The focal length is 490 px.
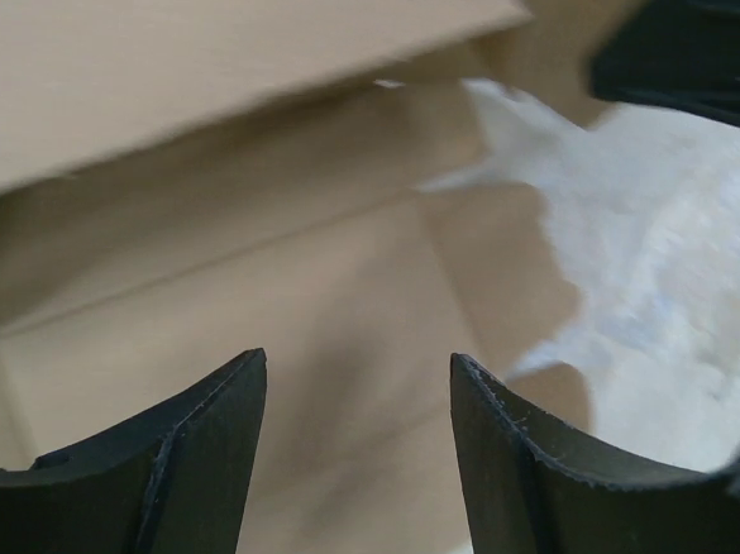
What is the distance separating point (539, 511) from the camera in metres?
0.066

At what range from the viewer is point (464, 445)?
4.78 inches

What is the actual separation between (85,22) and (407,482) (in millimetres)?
183

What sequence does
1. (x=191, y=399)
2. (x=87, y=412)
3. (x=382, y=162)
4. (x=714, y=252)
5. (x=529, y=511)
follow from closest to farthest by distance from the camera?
(x=529, y=511), (x=191, y=399), (x=87, y=412), (x=382, y=162), (x=714, y=252)

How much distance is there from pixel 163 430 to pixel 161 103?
0.065 m

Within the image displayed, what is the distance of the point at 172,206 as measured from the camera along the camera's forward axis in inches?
7.69

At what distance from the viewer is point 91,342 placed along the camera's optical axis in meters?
0.183

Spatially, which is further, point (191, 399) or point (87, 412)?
point (87, 412)

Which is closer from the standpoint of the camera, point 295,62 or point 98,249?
point 295,62

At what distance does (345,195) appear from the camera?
21.0 centimetres

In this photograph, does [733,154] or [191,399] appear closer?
[191,399]

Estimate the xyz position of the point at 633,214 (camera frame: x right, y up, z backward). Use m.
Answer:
(0.130, 0.031, -0.238)

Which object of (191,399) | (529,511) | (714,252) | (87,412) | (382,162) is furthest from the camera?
(714,252)

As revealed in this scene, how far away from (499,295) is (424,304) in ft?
0.115

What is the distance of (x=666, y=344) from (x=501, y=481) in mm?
189

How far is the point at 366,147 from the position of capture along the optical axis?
21.5cm

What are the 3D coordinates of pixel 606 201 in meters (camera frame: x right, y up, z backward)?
(0.115, 0.037, -0.236)

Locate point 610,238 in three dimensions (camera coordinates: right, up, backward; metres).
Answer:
(0.116, 0.019, -0.234)

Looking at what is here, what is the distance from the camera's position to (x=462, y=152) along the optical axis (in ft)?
0.734

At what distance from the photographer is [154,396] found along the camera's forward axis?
7.28 inches

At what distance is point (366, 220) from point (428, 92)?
0.222 ft

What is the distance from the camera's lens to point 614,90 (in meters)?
0.128

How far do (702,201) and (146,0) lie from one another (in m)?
0.262
